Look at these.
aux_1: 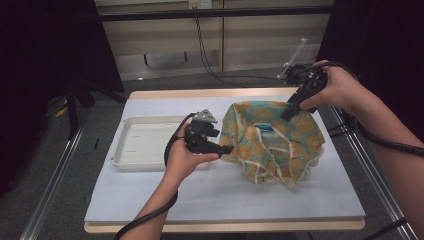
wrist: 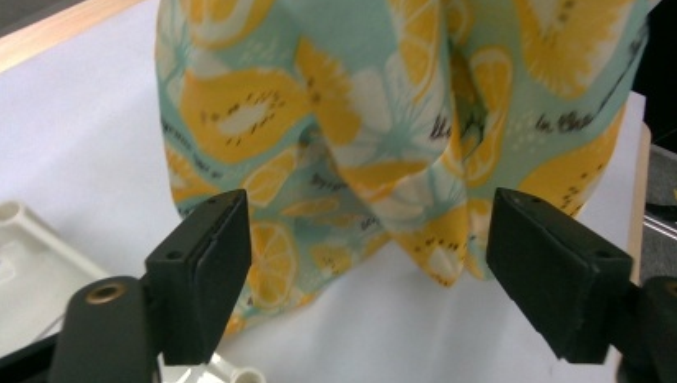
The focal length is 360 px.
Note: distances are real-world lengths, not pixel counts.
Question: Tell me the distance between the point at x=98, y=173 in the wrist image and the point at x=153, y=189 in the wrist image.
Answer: Somewhere around 4.3 centimetres.

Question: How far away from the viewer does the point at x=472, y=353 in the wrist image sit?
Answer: It's about 21.9 centimetres away.

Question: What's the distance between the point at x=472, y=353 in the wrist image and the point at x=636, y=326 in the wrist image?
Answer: The distance is about 17.7 centimetres.

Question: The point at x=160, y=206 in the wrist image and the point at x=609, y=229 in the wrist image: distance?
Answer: Close to 34.3 centimetres.

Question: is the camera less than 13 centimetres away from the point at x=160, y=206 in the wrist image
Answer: no

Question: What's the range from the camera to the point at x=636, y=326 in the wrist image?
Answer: The depth is 6.2 centimetres.

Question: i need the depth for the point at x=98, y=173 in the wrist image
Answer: Around 25.3 centimetres.

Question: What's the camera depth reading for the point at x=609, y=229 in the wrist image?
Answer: I'd estimate 28.6 centimetres.

